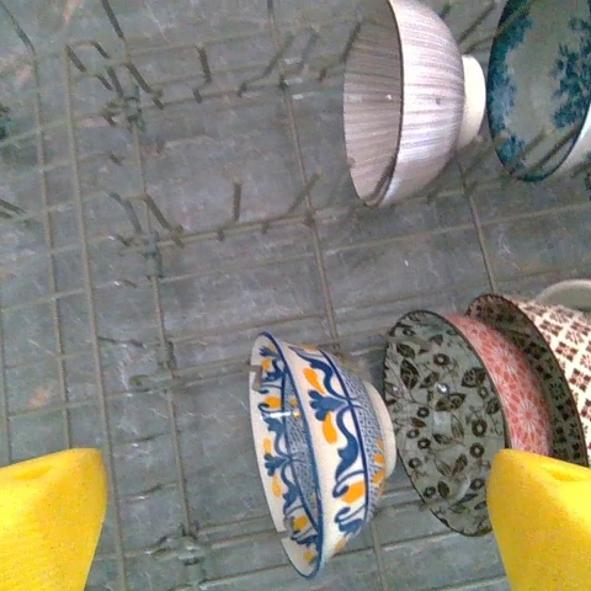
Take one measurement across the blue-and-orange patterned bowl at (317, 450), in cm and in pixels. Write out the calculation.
Physical size ≈ 9.0 cm
Edges: (305, 347), (344, 544)
Size in pixels = √((344 - 305)² + (544 - 347)²) = 201 px
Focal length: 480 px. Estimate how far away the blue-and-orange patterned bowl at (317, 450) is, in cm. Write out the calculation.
Depth = focal length · physical size / size in pixels = 480 · 9.0 / 201 = 21.5 cm
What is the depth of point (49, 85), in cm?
38.3
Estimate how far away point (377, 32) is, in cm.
28.7
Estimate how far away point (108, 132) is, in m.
0.37
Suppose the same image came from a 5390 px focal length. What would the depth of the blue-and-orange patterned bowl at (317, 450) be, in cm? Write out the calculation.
Depth = focal length · physical size / size in pixels = 5390 · 9.0 / 201 = 241.3 cm
